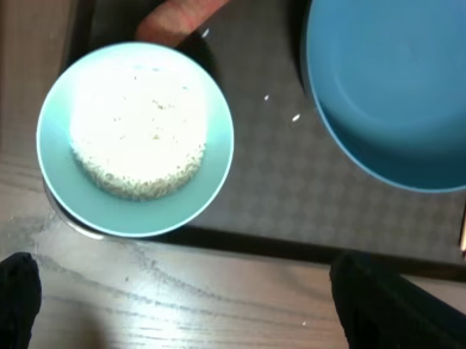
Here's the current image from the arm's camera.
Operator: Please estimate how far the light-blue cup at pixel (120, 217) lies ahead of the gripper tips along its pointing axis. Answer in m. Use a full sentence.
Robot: The light-blue cup at pixel (120, 217) lies ahead of the gripper tips, along the gripper axis, by 0.136m.
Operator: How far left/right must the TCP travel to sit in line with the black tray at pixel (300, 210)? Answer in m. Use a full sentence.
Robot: The lateral move that lines the hand up with the black tray at pixel (300, 210) is 0.094m right.
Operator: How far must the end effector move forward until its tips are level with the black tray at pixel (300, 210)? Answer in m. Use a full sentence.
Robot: Depth-wise, along the approach, the black tray at pixel (300, 210) lies in front of the fingers by 0.179m.
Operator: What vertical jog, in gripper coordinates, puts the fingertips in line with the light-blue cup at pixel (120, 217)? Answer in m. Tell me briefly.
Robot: It's 0.090m down in the gripper's frame.
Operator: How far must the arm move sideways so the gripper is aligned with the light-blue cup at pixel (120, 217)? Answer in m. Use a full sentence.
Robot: The off-center distance of the light-blue cup at pixel (120, 217) from the gripper centerline is 0.040m left.
